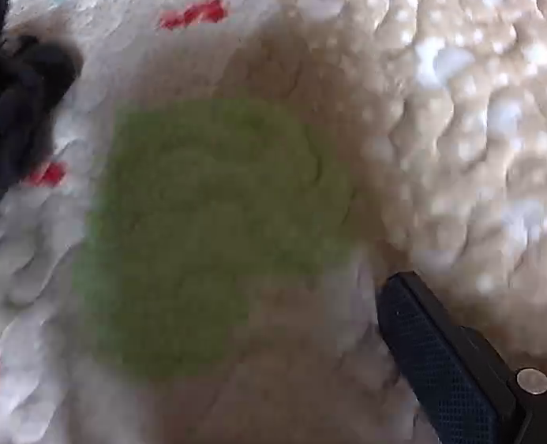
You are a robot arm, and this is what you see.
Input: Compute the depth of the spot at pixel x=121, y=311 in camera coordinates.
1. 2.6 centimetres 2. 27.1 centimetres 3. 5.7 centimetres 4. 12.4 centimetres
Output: 4
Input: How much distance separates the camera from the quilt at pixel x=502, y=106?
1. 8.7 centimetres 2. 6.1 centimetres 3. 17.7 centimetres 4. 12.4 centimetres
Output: 4
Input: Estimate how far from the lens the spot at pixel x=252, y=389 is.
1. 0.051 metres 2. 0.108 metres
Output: 2
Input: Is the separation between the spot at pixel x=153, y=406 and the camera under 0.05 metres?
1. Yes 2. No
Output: 2
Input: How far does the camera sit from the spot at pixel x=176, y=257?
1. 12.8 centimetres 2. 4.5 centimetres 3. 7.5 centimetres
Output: 1
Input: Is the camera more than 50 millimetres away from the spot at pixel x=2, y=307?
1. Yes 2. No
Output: 1
